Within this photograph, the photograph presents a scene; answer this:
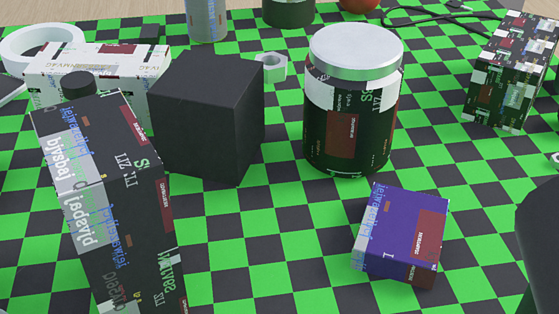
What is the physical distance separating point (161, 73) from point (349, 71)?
21.5 cm

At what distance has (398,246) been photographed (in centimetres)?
44.4

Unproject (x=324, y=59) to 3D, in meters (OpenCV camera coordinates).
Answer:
(0.038, -0.082, 0.469)

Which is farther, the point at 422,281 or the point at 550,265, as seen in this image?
the point at 422,281

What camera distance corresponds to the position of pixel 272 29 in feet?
2.53

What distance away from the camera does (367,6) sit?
2.546ft

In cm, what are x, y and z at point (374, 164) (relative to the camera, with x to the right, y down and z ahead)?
(9.0, 0.7, 53.0)

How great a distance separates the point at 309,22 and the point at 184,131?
34.3 cm

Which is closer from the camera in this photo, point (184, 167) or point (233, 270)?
point (233, 270)

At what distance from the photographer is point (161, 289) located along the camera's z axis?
0.39 meters

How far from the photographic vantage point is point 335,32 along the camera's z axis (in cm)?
50.3

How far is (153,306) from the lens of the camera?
0.40 m

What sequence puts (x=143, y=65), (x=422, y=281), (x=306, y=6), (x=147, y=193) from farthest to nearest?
(x=306, y=6)
(x=143, y=65)
(x=422, y=281)
(x=147, y=193)

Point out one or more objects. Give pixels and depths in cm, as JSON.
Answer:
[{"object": "nut", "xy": [273, 66], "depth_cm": 65.9}, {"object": "jar", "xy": [351, 98], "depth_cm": 47.4}, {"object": "key", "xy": [456, 4], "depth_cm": 82.4}, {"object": "box", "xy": [208, 115], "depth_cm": 48.6}]

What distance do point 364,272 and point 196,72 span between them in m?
0.23

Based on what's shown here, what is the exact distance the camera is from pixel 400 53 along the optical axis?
47.6 centimetres

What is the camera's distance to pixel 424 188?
531mm

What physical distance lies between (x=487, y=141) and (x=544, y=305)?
0.41 metres
